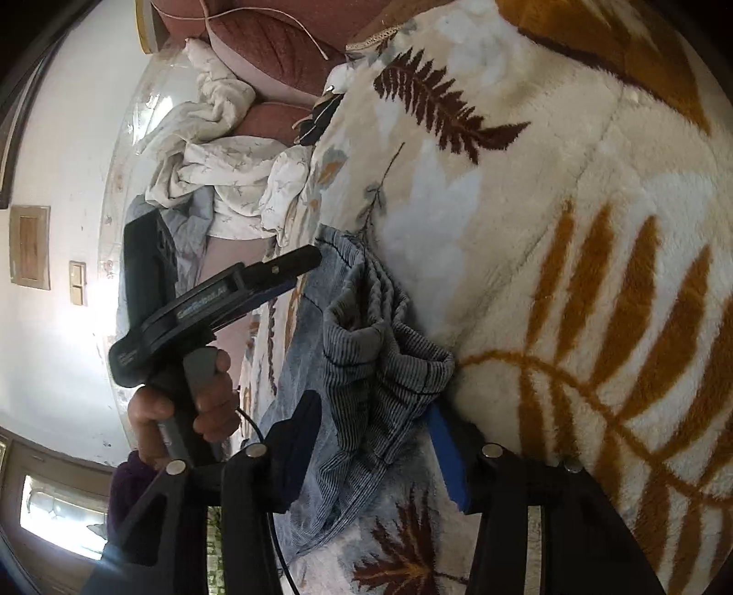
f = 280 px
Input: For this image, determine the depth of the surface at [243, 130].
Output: It's about 44.3 cm away.
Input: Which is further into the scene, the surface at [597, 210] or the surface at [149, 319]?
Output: The surface at [149, 319] is deeper.
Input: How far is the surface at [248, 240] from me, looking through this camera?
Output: Its depth is about 52.5 cm.
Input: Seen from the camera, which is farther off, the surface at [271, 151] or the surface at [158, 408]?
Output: I'd go with the surface at [271, 151].
